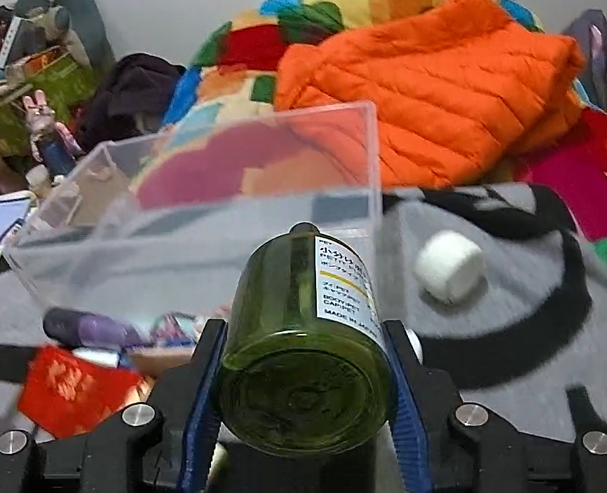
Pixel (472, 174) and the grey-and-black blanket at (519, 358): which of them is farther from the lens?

pixel (472, 174)

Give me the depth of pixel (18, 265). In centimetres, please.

26.2 cm

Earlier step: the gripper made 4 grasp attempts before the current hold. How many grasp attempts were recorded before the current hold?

4 grasp attempts.

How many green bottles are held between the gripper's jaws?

There is one green bottle held between the gripper's jaws.

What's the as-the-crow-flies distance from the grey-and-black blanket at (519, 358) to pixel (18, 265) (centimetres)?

32.8 cm

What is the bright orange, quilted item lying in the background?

A piece of padded fabric.

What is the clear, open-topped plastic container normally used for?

It is normally used for storing and organising items.

